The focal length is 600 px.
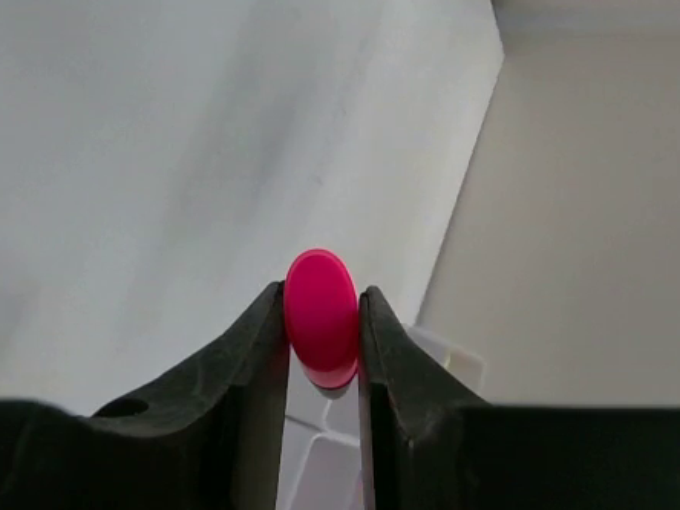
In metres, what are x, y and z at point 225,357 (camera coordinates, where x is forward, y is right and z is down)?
(0.098, -0.018, 0.016)

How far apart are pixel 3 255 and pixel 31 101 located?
7.0cm

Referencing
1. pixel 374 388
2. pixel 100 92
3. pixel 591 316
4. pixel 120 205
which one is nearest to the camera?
pixel 374 388

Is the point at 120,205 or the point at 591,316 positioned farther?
the point at 591,316

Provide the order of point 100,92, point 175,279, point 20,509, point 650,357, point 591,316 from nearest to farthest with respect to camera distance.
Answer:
point 20,509, point 100,92, point 175,279, point 650,357, point 591,316

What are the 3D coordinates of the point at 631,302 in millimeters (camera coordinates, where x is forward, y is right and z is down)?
(655, 319, 52)

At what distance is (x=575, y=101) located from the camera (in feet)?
2.523

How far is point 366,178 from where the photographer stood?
558mm

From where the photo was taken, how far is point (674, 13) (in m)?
0.723

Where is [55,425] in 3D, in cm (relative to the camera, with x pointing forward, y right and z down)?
(3.5, -1.6, 1.0)

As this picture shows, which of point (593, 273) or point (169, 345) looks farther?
point (593, 273)

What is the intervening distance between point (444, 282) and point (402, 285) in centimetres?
9.5

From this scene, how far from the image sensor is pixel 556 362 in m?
0.667

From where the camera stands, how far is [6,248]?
0.272 meters

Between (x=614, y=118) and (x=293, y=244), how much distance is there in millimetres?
491

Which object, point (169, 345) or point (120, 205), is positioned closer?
point (120, 205)

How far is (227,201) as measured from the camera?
396 millimetres

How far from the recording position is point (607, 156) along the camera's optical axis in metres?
0.725

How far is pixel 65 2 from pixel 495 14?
701mm

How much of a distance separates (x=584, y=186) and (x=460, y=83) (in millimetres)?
197

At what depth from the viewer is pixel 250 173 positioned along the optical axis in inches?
16.13

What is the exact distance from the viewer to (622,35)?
30.47 inches

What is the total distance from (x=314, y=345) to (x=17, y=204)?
223 mm
